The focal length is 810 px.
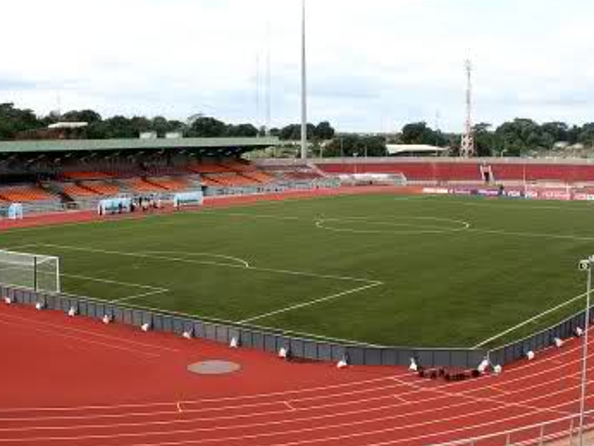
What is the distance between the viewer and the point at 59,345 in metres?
33.2

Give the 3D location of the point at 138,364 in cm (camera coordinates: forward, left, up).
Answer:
(3029, 591, -527)

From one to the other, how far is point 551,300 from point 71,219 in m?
50.2

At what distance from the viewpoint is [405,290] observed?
42441 millimetres

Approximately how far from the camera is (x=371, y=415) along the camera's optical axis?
24790 millimetres

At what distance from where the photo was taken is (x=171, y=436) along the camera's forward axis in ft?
75.9

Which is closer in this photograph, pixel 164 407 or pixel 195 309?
pixel 164 407

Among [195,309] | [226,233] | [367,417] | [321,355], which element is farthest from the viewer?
[226,233]

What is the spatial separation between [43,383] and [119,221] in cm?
4830

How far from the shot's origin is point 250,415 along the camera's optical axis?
2473 cm

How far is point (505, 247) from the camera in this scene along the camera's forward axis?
5818 cm

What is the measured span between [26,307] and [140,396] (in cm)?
1625

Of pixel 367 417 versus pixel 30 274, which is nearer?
pixel 367 417

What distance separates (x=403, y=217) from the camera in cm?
7769

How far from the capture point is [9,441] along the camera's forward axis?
22914 millimetres

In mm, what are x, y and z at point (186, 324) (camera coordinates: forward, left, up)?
(34333, 4654, -4302)

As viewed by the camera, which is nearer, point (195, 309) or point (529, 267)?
point (195, 309)

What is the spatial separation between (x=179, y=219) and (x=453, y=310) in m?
42.9

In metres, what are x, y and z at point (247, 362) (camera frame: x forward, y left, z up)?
(30.39, 1.87, -5.23)

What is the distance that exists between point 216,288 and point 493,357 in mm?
18405

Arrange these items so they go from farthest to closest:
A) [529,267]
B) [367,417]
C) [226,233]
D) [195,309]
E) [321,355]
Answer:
1. [226,233]
2. [529,267]
3. [195,309]
4. [321,355]
5. [367,417]

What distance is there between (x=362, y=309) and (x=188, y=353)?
995 cm

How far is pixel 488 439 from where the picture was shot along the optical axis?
74.3 ft
